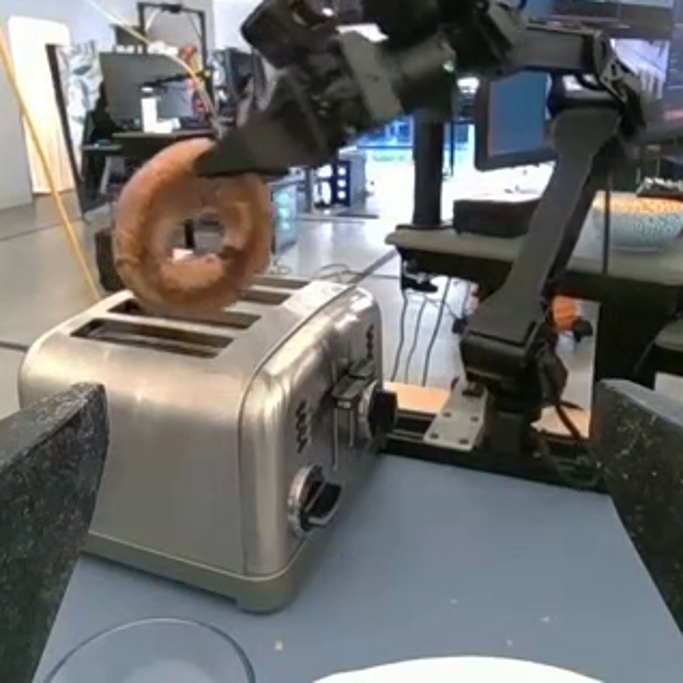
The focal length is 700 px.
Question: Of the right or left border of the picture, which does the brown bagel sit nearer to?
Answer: left

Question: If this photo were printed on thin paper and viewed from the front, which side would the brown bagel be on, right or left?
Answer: left

